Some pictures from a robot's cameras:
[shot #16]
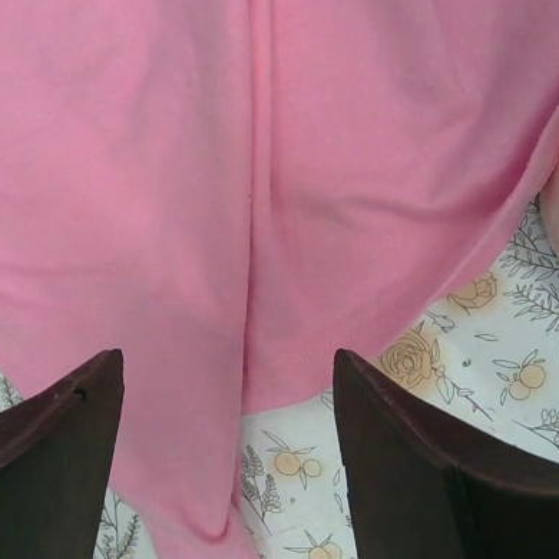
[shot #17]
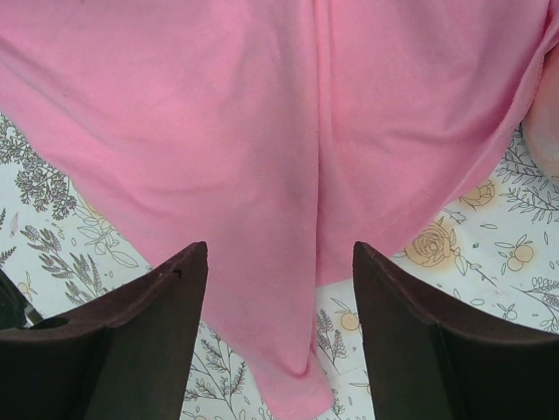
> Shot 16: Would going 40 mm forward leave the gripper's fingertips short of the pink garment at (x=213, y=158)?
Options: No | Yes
Yes
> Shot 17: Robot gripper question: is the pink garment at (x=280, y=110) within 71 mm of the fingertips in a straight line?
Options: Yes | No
No
